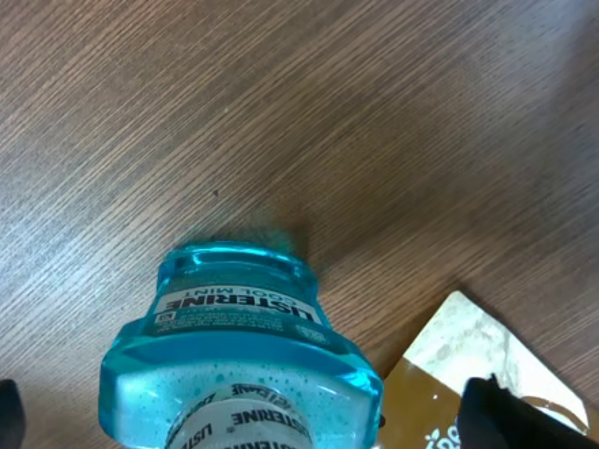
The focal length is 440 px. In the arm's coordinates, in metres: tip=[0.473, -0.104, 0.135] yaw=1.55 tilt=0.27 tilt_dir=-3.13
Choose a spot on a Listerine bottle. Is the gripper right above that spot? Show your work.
Listerine bottle: pixel (240, 365)
Where the gripper would land: (238, 401)
Gap right in the image ~ 0.001 m
Gap up in the image ~ 0.002 m
Image right, in the arm's axes = (cos(yaw), sin(yaw)) = (cos(1.55), sin(1.55)) = (0.021, 1.000)
Image up, in the arm's axes = (-sin(yaw), cos(yaw)) = (-1.000, 0.021)
Move = gap right * image right + gap up * image up = 0.001 * (0.021, 1.000) + 0.002 * (-1.000, 0.021) = (-0.002, 0.001) m
Goal = tip + move = (0.473, -0.104) + (-0.002, 0.001) = (0.471, -0.103) m
Length of the move = sqrt((-0.002)**2 + 0.001**2) = 0.002 m
Lined up (within 0.02 m)? 0.002 < 0.02, so yes
